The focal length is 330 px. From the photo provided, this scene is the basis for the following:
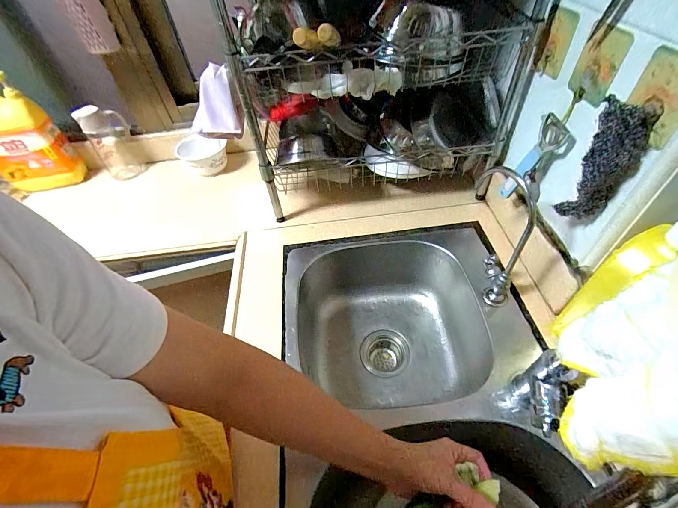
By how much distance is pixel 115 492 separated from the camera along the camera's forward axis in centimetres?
17.0

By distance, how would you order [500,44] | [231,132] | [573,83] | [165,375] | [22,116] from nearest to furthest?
[165,375]
[573,83]
[500,44]
[231,132]
[22,116]

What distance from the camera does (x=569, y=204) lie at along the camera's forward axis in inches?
18.02

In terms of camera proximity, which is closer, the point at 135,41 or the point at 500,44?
the point at 500,44

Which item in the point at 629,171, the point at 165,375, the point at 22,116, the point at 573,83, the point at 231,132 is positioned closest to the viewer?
the point at 165,375

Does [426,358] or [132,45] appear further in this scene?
[132,45]

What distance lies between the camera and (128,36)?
807 mm

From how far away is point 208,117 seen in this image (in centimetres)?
60.8

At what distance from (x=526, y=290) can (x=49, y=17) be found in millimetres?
1178

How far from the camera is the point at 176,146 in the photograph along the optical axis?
0.892 metres

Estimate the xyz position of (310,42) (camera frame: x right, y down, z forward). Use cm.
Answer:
(-4.1, -30.8, 47.4)

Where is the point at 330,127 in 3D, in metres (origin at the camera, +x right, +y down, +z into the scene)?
(-0.022, -0.312, 0.803)

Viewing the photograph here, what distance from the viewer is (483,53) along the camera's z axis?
51.9 centimetres

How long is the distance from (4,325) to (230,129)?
1.726ft

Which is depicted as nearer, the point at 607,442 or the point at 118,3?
the point at 607,442

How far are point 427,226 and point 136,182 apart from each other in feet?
2.697

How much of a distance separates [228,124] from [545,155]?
1.806 feet

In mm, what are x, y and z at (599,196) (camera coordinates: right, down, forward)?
(339, -75, 425)

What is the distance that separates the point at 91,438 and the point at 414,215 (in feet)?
2.158

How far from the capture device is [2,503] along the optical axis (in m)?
0.134

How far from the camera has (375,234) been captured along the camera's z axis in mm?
697

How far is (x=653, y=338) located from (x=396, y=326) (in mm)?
579

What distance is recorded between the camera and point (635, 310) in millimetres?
222
